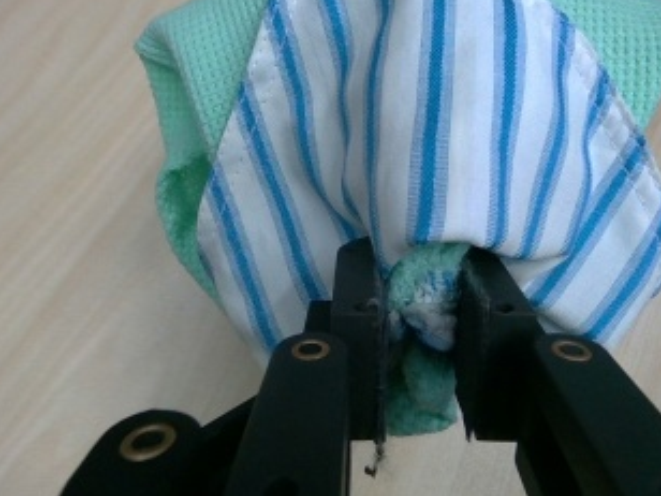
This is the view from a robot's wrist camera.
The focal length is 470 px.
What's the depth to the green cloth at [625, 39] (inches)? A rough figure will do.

4

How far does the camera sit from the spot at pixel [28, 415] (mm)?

189

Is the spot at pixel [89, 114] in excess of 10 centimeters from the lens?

Yes

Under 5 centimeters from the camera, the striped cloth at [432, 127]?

No

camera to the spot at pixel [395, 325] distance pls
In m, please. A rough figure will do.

0.09

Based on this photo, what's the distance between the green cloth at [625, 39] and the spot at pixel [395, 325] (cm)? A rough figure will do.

8

